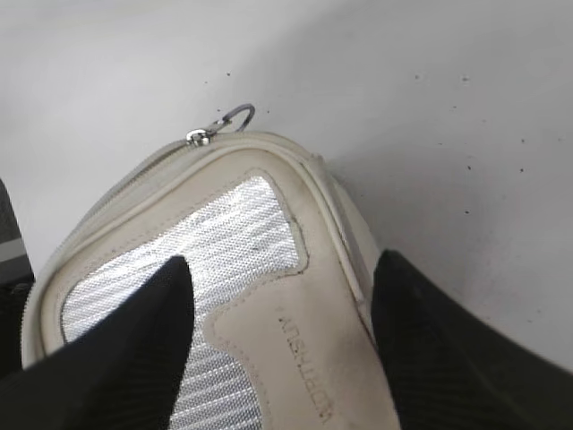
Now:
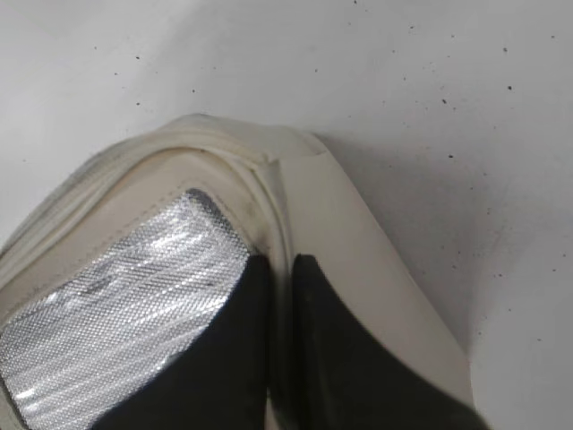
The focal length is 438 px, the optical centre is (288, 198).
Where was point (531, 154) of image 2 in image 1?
[553, 231]
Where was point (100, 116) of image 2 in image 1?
[198, 108]
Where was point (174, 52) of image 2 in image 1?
[279, 74]
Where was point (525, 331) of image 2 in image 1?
hidden
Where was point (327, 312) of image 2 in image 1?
on the gripper
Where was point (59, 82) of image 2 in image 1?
[170, 72]
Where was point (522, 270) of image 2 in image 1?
[526, 324]
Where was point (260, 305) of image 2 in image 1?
on the gripper
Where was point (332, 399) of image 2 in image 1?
on the gripper
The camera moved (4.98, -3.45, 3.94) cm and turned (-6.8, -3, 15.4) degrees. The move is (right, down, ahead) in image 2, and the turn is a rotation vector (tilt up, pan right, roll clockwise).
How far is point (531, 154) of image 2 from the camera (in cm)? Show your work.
Same point in image 1: (553, 231)
Lens distortion: small
Corrected for the turn = (553, 231) rotated by (6.8, 3, -15.4) degrees = (580, 102)
Parallax in y = 102 - 154 = -52 px
Pixels from centre = 102 - 198 = -96 px
Depth = (focal length · move down - pixels from centre · move ahead) / parallax = (438 · (-3.45) - (-96) · 3.94) / (-52) = (-1511.1 - (-378.24)) / (-52) = -1132.86 / (-52) = 21.8 cm
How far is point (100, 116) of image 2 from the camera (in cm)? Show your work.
Same point in image 1: (198, 108)
Lens distortion: small
Corrected for the turn = (198, 108) rotated by (6.8, 3, -15.4) degrees = (191, 79)
Parallax in x = 191 - 100 = 91 px
Pixels from centre = 191 - 288 = -97 px
Depth = (focal length · move right - pixels from centre · move ahead) / parallax = (438 · 4.98 - (-97) · 3.94) / 91 = (2181.24 - (-382.18)) / 91 = 2563.42 / 91 = 28.2 cm
